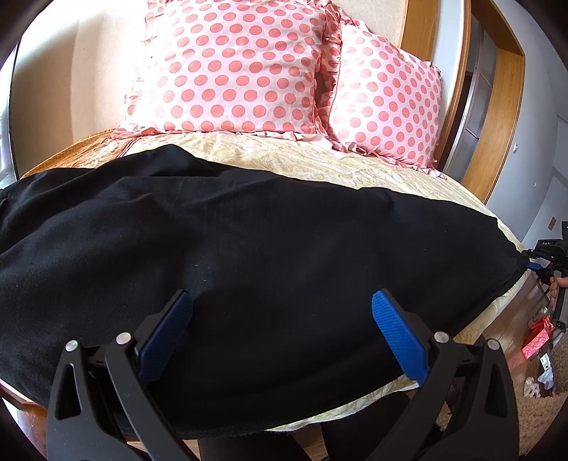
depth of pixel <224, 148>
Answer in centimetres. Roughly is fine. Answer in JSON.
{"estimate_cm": 33}
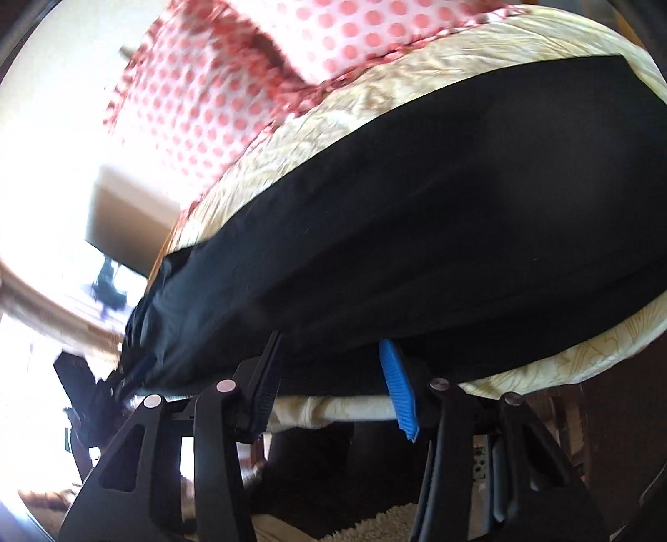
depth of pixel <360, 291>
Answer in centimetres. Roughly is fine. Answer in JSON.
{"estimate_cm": 14}
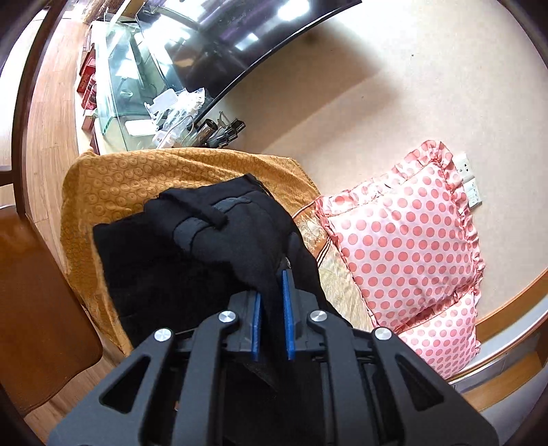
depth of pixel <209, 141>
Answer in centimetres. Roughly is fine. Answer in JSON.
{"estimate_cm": 67}
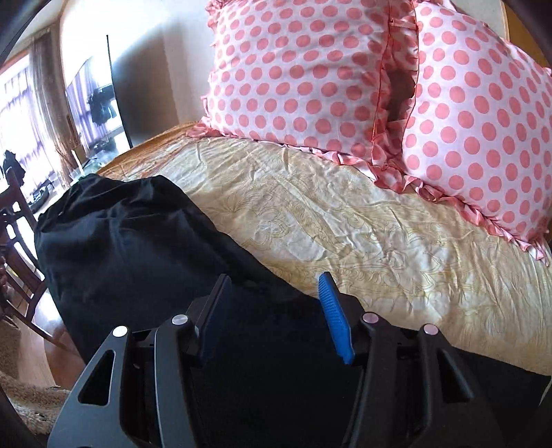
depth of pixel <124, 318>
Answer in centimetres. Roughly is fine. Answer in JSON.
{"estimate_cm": 15}
